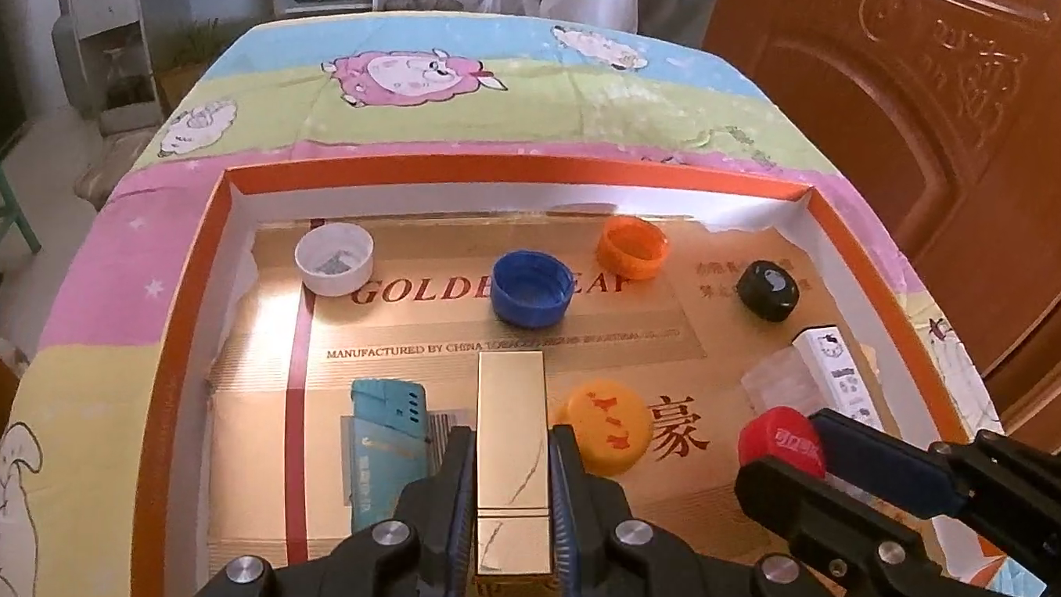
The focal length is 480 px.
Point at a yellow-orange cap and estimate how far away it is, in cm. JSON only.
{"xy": [612, 424], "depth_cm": 14.0}
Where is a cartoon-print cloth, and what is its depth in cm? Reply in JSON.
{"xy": [372, 81], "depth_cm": 29.6}
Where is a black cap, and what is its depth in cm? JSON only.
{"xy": [768, 289], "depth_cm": 19.4}
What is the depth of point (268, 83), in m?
0.285
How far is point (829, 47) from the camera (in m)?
0.540
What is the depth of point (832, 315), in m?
0.207
